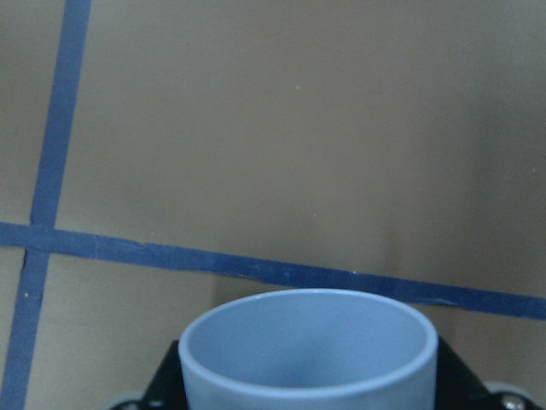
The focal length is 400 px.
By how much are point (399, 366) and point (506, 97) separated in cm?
12.9

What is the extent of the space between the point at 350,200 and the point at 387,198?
0.017m

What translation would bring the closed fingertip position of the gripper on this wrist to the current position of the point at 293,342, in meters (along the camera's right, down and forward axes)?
(-0.005, -0.006, -0.009)

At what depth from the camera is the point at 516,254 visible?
0.587 ft

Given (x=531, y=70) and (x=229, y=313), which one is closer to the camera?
(x=229, y=313)

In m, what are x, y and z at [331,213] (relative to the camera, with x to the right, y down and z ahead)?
(0.025, 0.003, 0.172)

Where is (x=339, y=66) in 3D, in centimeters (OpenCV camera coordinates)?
(2.8, -6.1, 17.4)

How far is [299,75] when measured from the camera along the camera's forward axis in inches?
6.77

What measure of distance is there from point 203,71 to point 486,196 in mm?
137

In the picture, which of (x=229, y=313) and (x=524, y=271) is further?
(x=524, y=271)

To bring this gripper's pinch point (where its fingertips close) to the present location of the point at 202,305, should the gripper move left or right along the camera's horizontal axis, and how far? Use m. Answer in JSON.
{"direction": "left", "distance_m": 0.042}

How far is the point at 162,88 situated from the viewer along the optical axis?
16.7cm

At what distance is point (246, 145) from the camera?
0.169 meters

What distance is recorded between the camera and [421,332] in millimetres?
149

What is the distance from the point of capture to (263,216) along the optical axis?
0.169 metres

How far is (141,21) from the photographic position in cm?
16.7

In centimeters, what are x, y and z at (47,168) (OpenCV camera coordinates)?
(-9.3, -1.5, 16.2)

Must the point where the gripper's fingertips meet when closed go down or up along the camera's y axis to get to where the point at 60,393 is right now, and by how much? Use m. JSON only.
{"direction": "down", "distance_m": 0.018}

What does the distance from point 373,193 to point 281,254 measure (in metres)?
0.048

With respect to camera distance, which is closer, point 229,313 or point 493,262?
point 229,313

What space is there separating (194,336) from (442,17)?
0.173 meters

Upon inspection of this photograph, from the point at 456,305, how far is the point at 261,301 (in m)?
0.088

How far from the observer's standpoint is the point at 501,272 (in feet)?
0.584

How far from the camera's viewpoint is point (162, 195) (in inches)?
6.53

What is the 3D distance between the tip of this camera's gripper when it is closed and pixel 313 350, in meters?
0.011
